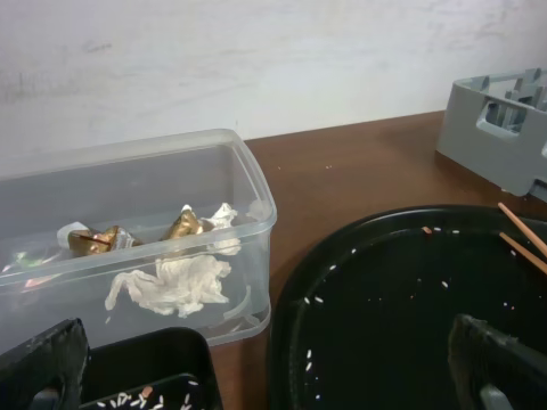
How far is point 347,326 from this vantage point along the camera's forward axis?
296 mm

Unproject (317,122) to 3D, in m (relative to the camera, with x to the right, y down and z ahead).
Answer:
(0.078, -0.146, 0.658)

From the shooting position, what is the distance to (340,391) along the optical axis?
0.252 metres

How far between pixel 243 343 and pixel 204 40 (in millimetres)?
437

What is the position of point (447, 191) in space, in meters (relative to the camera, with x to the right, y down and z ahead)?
(0.221, -0.017, 0.471)

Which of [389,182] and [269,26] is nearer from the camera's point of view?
[389,182]

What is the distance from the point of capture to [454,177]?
504 mm

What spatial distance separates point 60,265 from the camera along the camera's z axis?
0.723 ft

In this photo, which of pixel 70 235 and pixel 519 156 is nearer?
pixel 70 235

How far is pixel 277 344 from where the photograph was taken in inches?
10.70

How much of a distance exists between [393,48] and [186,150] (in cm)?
43.8

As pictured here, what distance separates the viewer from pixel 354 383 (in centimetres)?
25.6

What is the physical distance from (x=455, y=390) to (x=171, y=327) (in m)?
0.196

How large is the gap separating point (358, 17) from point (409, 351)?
1.683ft

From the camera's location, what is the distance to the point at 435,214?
39.4 centimetres

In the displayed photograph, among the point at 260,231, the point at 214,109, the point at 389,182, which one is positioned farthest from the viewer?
the point at 214,109

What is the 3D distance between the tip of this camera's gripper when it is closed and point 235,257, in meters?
0.163

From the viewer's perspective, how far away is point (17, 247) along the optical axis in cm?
39.0

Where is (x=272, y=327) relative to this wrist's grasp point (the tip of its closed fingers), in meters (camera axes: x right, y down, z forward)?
(0.001, 0.059, 0.185)

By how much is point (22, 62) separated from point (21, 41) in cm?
2.6

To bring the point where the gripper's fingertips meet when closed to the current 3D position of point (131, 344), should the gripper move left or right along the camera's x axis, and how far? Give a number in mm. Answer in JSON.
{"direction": "left", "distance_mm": 92}

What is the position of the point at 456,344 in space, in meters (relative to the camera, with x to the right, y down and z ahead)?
(0.046, 0.035, 0.092)

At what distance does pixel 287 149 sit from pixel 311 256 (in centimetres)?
28.6

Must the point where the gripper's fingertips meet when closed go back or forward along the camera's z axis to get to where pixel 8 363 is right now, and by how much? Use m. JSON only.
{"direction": "back", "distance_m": 0.026}

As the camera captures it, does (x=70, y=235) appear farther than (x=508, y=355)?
Yes

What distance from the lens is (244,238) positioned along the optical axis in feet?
0.797

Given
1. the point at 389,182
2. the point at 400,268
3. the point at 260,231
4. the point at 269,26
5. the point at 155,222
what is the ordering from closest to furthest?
the point at 260,231 → the point at 400,268 → the point at 155,222 → the point at 389,182 → the point at 269,26
